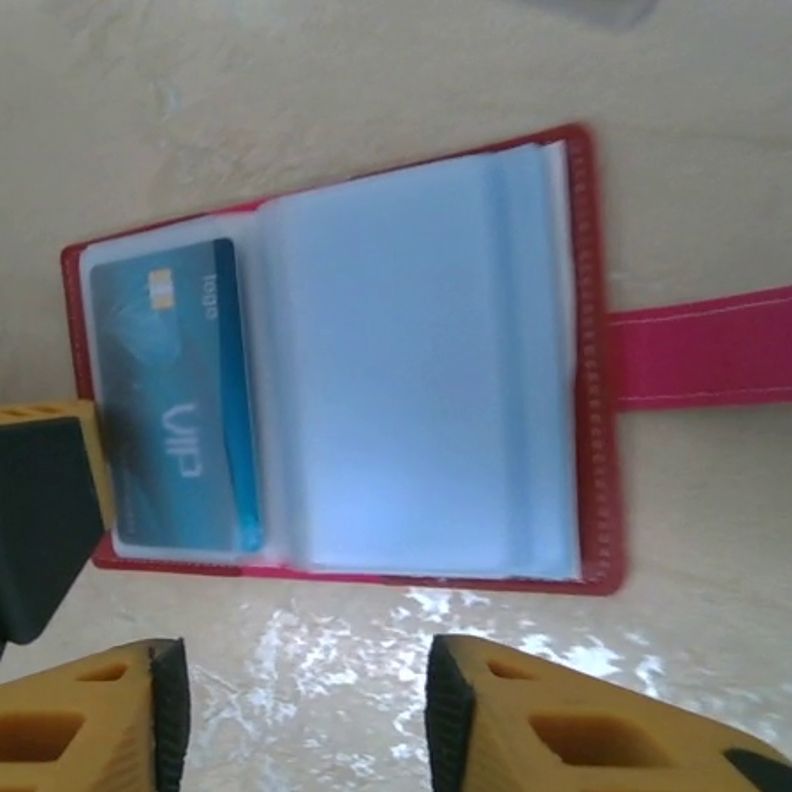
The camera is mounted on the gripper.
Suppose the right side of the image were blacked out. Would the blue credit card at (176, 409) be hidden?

no

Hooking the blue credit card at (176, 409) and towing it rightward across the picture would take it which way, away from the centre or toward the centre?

toward the centre

